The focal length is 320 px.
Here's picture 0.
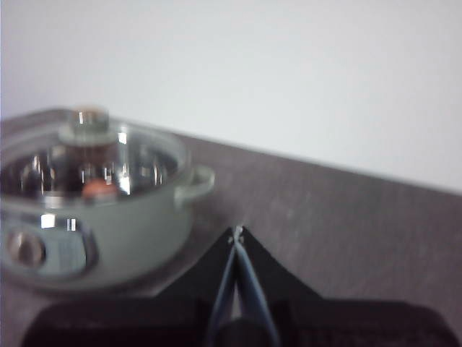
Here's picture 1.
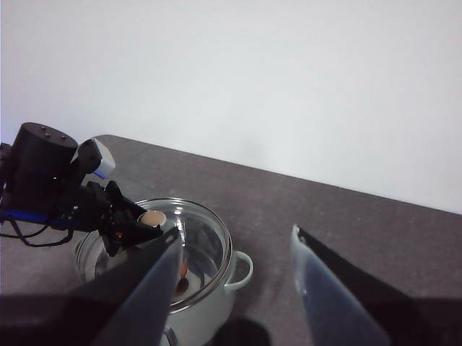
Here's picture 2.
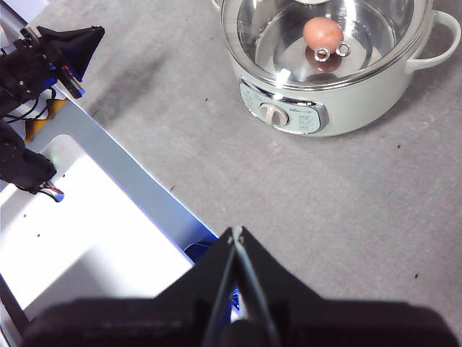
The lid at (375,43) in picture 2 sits 44.6 centimeters from the camera.
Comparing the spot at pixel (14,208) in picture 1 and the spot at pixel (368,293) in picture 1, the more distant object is the spot at pixel (14,208) in picture 1.
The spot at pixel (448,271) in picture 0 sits 46.9 centimeters from the camera.
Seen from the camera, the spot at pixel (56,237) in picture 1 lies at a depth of 73.7 centimeters.
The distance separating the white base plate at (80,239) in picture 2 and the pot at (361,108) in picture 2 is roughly 44.3 centimeters.
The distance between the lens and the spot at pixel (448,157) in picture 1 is 74.4 centimeters.
